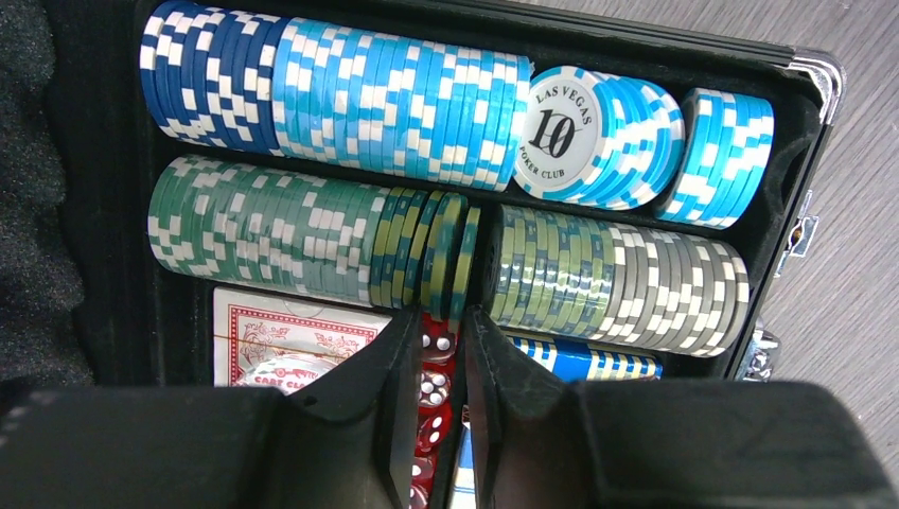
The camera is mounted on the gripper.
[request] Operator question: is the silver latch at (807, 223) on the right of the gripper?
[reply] yes
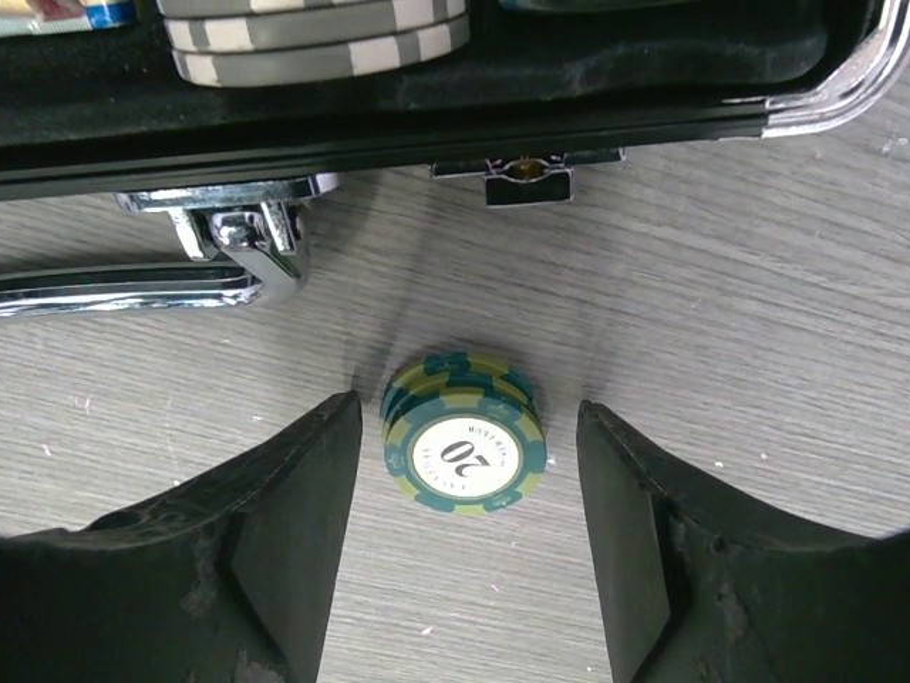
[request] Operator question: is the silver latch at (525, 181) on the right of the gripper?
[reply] yes
